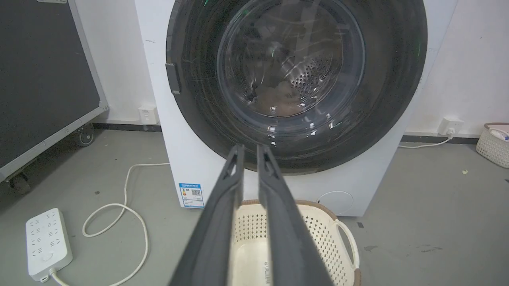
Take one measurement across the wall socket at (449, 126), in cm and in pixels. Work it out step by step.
Physical size ~ 11.2 cm
Edge pixels: (440, 123), (459, 130)
Size in the image = sqrt((459 - 440)**2 + (130 - 123)**2) = 20 px
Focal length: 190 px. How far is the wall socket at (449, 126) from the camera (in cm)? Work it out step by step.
Depth = focal length * physical size / size in the image = 190 * 11.2 / 20 = 106.4 cm
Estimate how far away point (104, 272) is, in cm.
50.7
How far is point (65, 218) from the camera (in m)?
0.65
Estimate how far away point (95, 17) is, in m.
0.86
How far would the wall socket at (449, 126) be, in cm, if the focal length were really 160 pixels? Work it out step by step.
Depth = focal length * physical size / size in the image = 160 * 11.2 / 20 = 89.6 cm
